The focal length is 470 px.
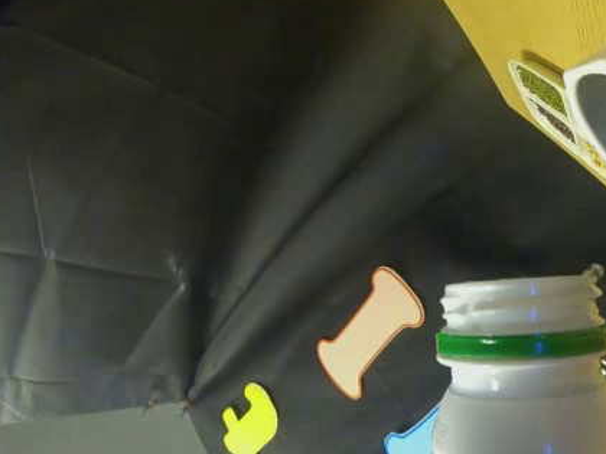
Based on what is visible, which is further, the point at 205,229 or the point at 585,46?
the point at 205,229

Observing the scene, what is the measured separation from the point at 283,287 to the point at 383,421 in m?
0.395

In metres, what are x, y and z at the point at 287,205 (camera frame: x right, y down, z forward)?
(-0.034, -0.051, 1.001)

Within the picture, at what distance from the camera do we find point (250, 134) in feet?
2.960

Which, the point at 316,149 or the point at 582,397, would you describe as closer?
the point at 582,397

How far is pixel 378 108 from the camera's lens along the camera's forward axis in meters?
0.896

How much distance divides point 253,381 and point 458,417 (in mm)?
1157

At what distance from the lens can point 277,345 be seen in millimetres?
1105

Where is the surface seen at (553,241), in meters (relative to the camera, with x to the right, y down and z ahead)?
(0.410, 0.018, 0.711)

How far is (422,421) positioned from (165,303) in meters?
0.648

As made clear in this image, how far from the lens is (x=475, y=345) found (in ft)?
0.266

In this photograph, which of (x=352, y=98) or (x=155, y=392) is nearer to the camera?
(x=352, y=98)

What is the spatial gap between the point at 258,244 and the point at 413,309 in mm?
381

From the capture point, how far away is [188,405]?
1.356 m

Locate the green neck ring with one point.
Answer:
(524,345)

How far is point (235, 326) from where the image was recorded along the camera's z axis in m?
1.139

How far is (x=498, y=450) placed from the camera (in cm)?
7.2

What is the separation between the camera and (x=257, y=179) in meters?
0.962
